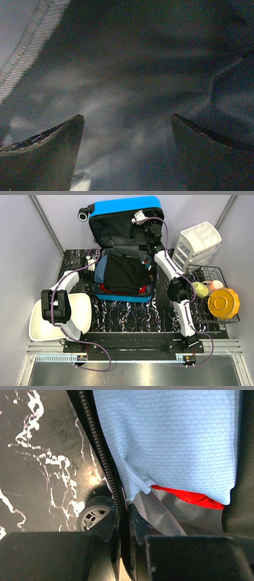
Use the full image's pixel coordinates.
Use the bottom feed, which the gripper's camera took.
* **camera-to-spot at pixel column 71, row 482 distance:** 21.4cm
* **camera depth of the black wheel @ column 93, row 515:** 20.0cm
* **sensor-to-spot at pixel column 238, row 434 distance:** 10.3cm
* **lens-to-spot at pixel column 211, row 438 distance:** 9.8cm
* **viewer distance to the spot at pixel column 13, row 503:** 21.5cm
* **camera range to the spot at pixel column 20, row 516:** 22.1cm
